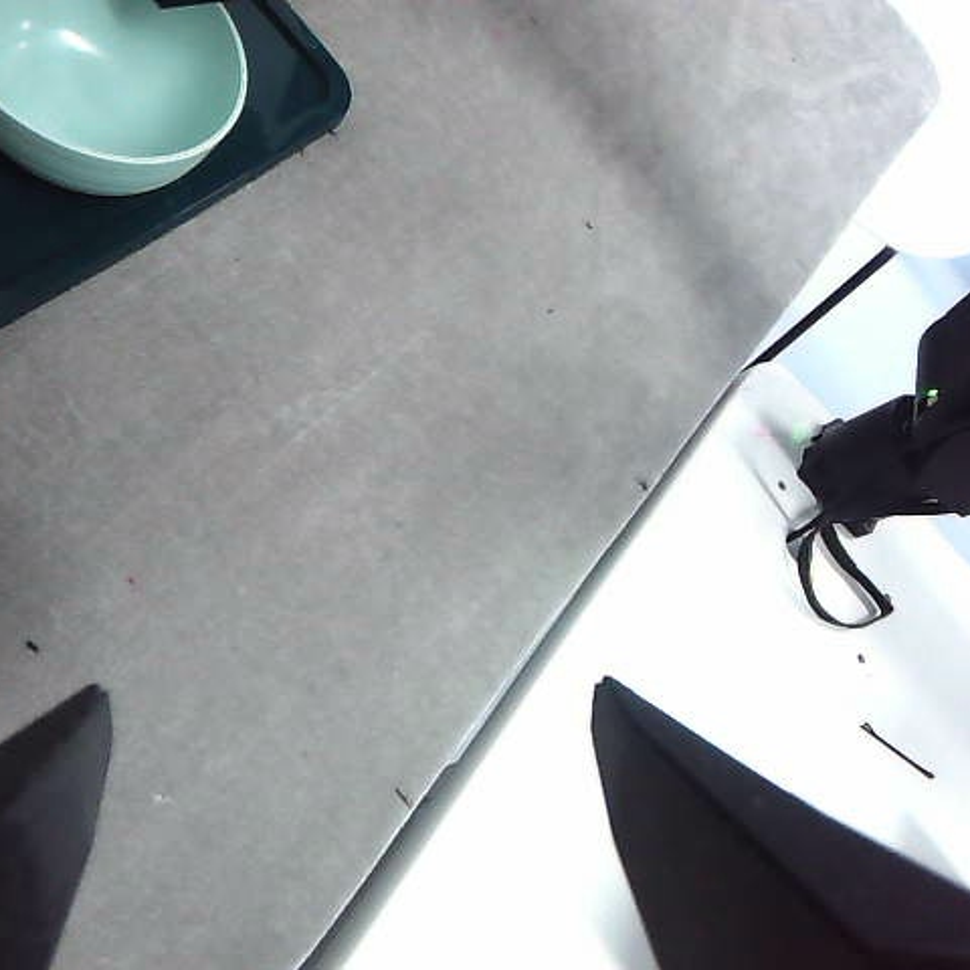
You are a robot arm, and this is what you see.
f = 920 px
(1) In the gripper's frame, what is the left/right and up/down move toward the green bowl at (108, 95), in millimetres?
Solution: Left 114 mm / up 91 mm
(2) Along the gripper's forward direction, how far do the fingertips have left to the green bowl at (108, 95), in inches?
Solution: Around 14.0 in
